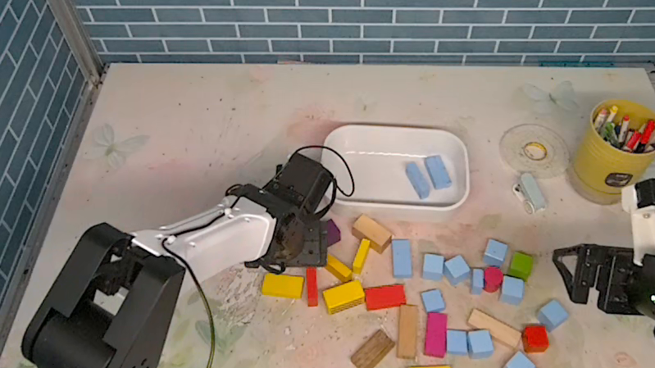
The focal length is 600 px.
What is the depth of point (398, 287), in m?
0.925
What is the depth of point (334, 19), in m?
1.182
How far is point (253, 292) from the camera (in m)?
0.929
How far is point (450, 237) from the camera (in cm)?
98.9
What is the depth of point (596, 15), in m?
1.181
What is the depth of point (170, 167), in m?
1.080
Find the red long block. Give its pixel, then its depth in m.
(377, 297), 0.916 m
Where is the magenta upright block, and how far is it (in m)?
(435, 325), 0.890 m
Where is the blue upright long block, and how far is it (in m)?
(401, 248), 0.966 m
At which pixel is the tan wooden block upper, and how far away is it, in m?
(366, 228), 0.975 m
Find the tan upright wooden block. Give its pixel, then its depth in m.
(407, 326), 0.889 m
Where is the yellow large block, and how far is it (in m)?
(339, 297), 0.896 m
